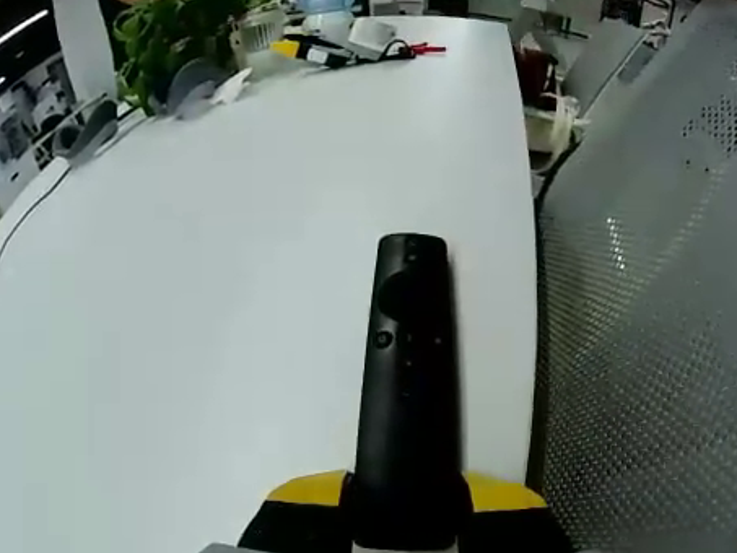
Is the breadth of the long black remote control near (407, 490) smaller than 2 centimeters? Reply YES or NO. NO
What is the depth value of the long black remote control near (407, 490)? 3.9 inches
